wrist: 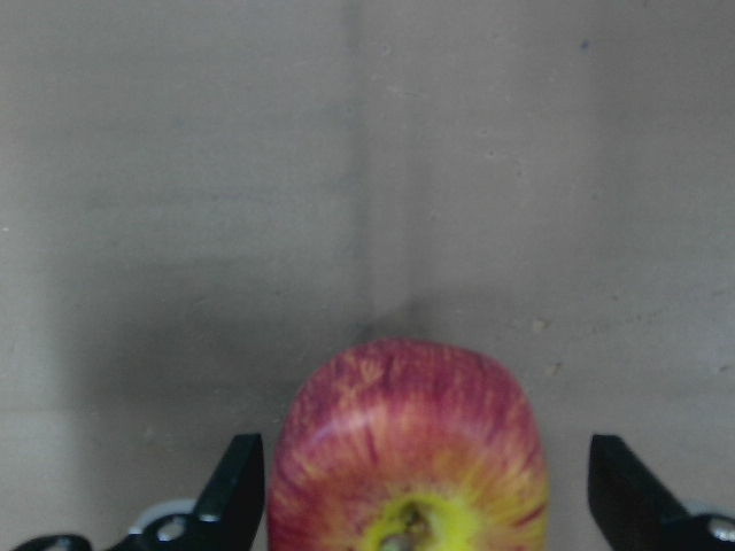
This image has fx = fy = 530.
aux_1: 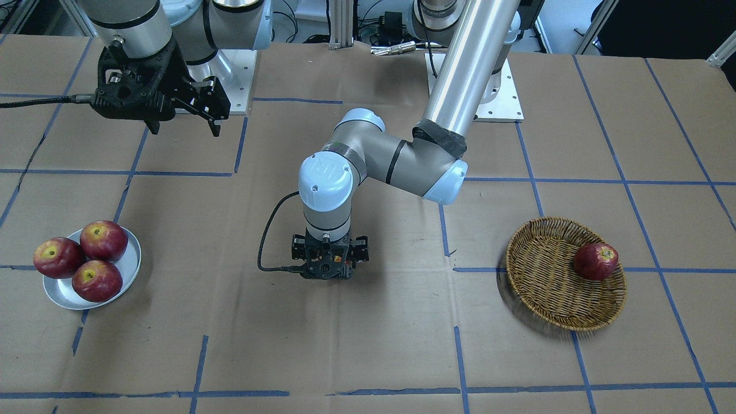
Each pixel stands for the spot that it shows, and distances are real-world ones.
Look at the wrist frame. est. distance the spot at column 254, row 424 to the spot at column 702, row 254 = 14.1 cm.
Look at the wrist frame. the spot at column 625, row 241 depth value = 15.3 cm.
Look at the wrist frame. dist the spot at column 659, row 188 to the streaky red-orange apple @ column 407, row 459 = 10.7 cm.
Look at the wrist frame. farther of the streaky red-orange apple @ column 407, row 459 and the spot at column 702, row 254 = The spot at column 702, row 254.
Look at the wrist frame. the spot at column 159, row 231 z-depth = 15.5 cm.
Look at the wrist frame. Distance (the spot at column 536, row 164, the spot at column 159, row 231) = 11.0 cm.
